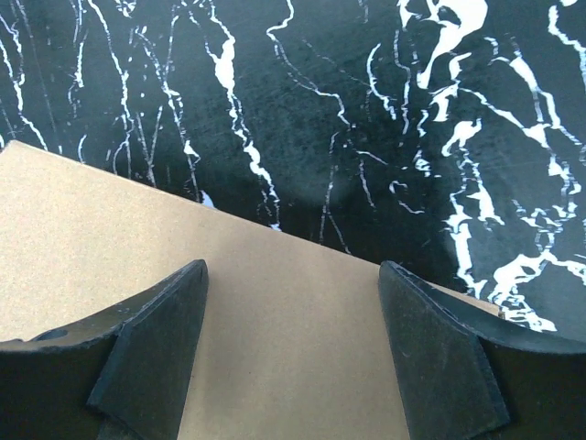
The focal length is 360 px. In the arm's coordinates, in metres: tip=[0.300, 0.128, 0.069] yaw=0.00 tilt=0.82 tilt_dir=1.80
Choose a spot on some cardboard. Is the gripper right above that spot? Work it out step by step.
Cardboard: pixel (294, 361)
Going straight down, the gripper lands at: (295, 268)
Error right in the picture ≈ 0.002 m
Error up in the picture ≈ -0.036 m
Picture right, in the arm's axes = (cos(yaw), sin(yaw)) = (cos(0.00), sin(0.00)) = (1.000, 0.000)
Picture up, in the arm's axes = (-sin(yaw), cos(yaw)) = (0.000, 1.000)
Move = error right × picture right + error up × picture up = 0.002 × (1.000, 0.000) + (-0.036) × (0.000, 1.000) = (0.002, -0.036) m
Target = tip + move = (0.300, 0.128) + (0.002, -0.036) = (0.302, 0.092) m
Distance to move = √(0.002² + (-0.036)²) = 0.036 m
Lined up (within 0.02 m)? 0.036 ≥ 0.02, so no
